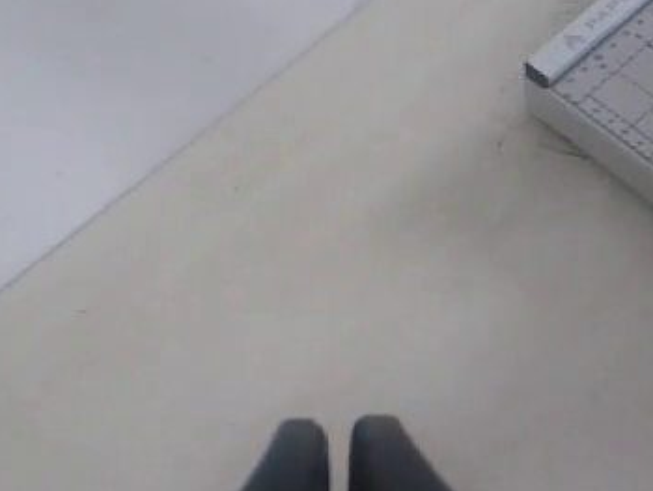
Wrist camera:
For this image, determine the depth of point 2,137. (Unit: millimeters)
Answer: 506
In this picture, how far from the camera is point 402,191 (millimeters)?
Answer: 536
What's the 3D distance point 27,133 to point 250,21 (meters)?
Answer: 0.151
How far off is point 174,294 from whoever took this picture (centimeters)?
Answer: 54.5
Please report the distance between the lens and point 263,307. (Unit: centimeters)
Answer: 52.5
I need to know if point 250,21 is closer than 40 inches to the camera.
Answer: Yes.
